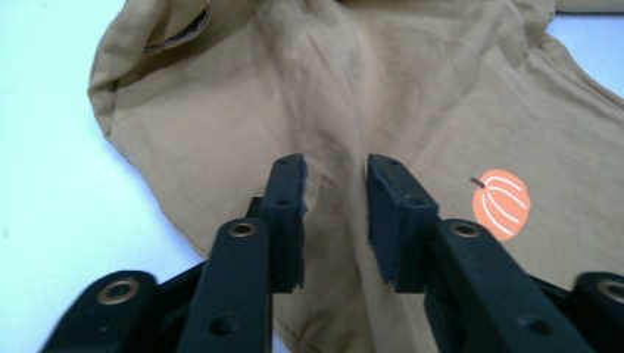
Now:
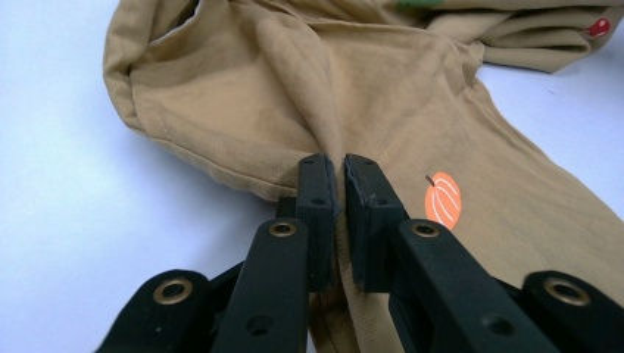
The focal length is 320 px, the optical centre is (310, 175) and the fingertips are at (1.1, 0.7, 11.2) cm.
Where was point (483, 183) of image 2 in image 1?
[562, 168]
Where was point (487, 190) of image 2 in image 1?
[569, 177]
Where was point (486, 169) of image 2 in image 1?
[565, 151]
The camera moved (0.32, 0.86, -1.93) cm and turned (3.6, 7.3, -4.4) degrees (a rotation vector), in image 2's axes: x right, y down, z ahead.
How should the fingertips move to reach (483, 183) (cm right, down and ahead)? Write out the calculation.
Match in image 1: (562, 168)
Lens distortion: small
Without the rotation = (562, 168) rotated by (-3.6, -7.3, 4.4) degrees = (501, 204)
Disparity in y = 204 - 183 = 21 px
Pixels from centre = 204 - 175 = 29 px
Depth = (focal length · move down - pixels from centre · move ahead) / disparity = (320 · 0.86 - 29 · (-1.93)) / 21 = (275.2 - (-55.97)) / 21 = 331.17 / 21 = 15.8 cm
Right of the camera = (x - centre x) · depth / focal length = (483 - 310) · 15.8 / 320 = 8.5 cm
Down from the camera = (y - centre y) · depth / focal length = (183 - 175) · 15.8 / 320 = 0.4 cm
Offset = (right, down, depth) - fingertips = (8.5, 0.4, 15.8) - (1.1, 0.7, 11.2) = (7.4, -0.3, 4.6) cm
Is that point where the fingertips would close? no
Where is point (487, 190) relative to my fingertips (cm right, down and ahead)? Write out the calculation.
Match in image 1: (569, 177)
Lens distortion: small
Without the rotation = (569, 177) rotated by (-3.6, -7.3, 4.4) degrees = (507, 213)
Disparity in y = 213 - 190 = 23 px
Pixels from centre = 213 - 175 = 38 px
Depth = (focal length · move down - pixels from centre · move ahead) / disparity = (320 · 0.86 - 38 · (-1.93)) / 23 = (275.2 - (-73.34)) / 23 = 348.54 / 23 = 15.2 cm
Right of the camera = (x - centre x) · depth / focal length = (487 - 310) · 15.2 / 320 = 8.4 cm
Down from the camera = (y - centre y) · depth / focal length = (190 - 175) · 15.2 / 320 = 0.7 cm
Offset = (right, down, depth) - fingertips = (8.4, 0.7, 15.2) - (1.1, 0.7, 11.2) = (7.3, 0.0, 4.0) cm
Is that point where the fingertips would close? no
